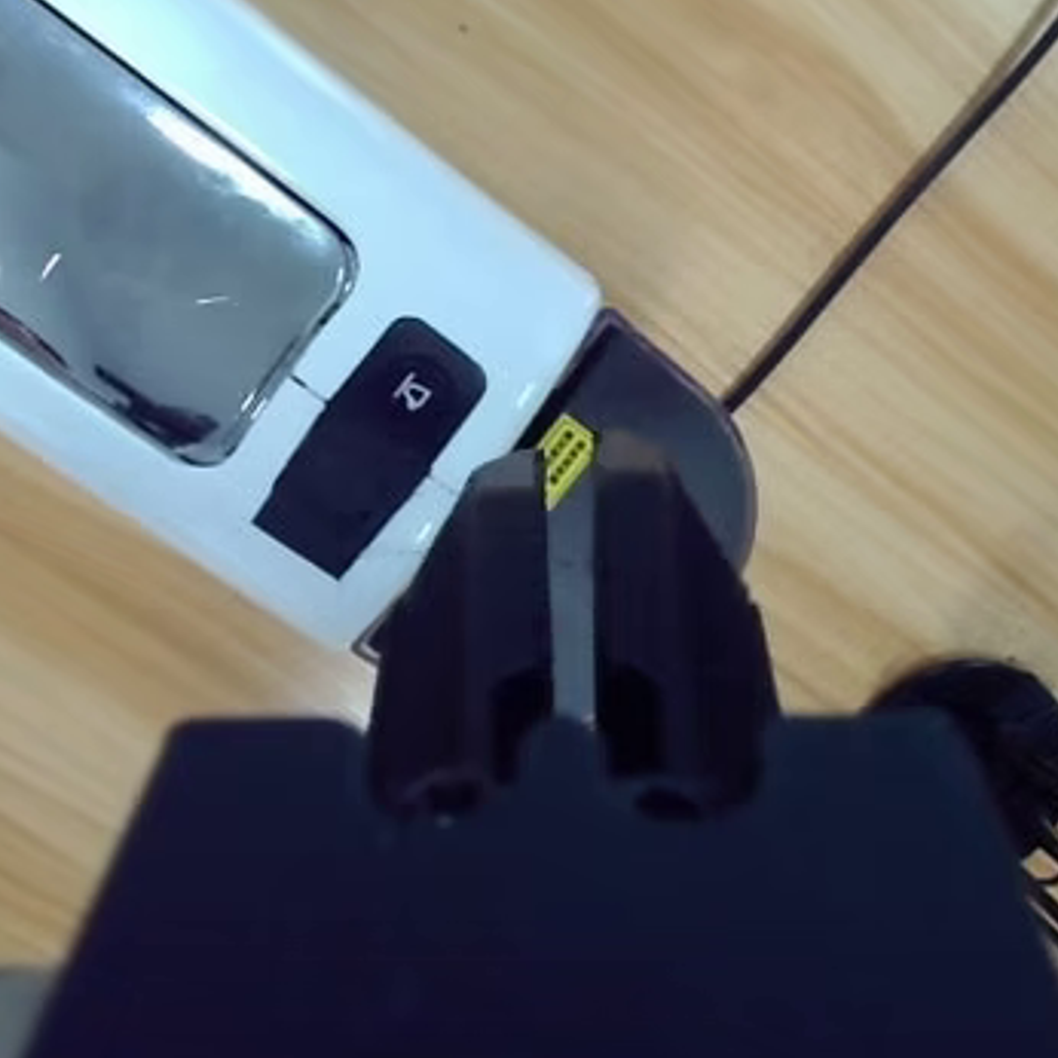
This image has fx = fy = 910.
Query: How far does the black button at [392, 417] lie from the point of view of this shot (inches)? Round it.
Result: 6 inches
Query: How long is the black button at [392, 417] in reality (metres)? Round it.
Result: 0.05 metres
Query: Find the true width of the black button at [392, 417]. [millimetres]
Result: 21 millimetres
